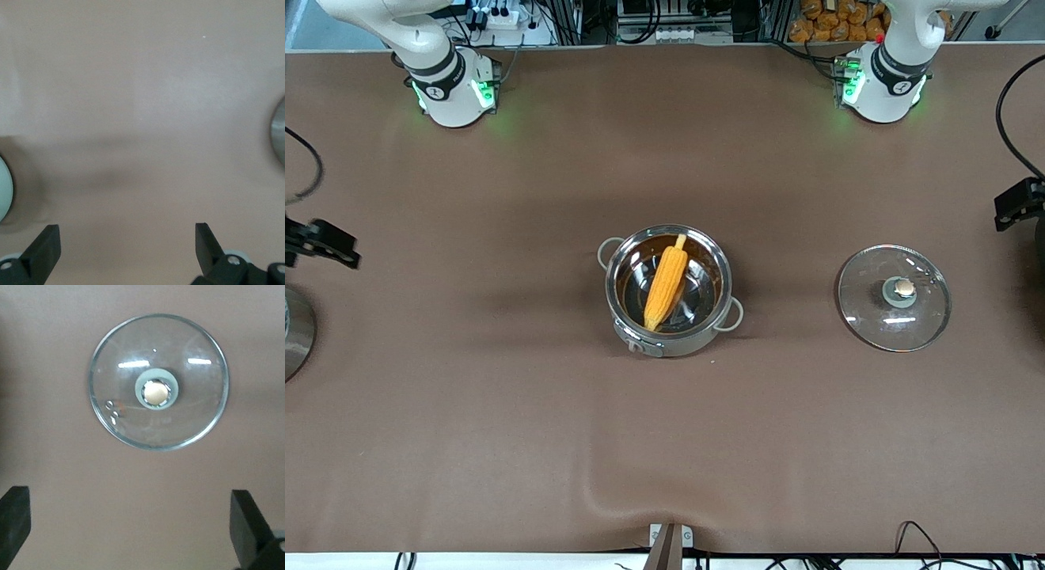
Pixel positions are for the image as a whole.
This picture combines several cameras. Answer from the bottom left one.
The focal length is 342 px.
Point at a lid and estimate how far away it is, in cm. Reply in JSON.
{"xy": [157, 393], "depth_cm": 52.4}
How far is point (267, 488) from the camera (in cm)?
62.5
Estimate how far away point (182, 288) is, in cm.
56.0
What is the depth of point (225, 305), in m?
0.563
